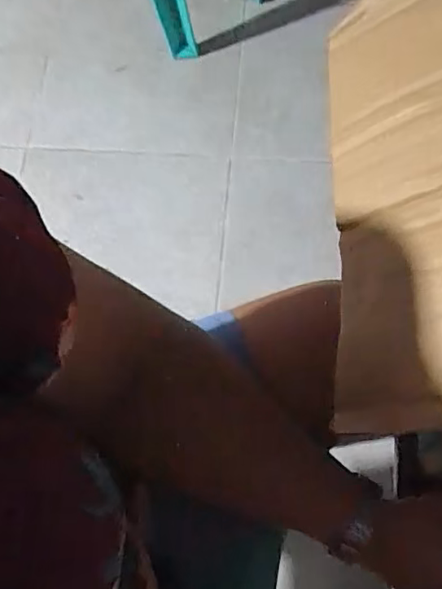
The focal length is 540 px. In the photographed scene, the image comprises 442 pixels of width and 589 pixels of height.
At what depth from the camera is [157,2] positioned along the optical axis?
127.6 cm

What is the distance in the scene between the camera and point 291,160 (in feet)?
3.567

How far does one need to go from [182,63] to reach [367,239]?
110.2 centimetres

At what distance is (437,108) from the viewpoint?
26.0 centimetres

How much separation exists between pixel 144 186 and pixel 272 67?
362 mm

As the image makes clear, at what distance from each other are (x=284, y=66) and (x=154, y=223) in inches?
16.53

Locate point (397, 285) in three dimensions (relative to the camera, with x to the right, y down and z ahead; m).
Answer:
(0.087, -0.004, 0.254)

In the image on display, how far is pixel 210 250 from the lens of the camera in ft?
3.490

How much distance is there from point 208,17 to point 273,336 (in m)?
1.111

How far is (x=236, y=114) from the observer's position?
3.747ft

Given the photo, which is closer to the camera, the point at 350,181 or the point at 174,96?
the point at 350,181

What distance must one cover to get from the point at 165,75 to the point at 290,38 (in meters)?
0.278

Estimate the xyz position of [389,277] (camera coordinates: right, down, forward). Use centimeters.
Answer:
(8.4, -0.8, 25.9)

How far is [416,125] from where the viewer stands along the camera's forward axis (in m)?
0.266

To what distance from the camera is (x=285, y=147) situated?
109.1 cm

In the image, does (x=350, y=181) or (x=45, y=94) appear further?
(x=45, y=94)

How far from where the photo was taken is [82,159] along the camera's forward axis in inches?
44.92

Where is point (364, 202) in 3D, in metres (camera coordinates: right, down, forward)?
(0.077, -0.047, 0.283)

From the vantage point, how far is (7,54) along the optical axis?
1.244 meters

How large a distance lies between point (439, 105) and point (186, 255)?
32.72 inches
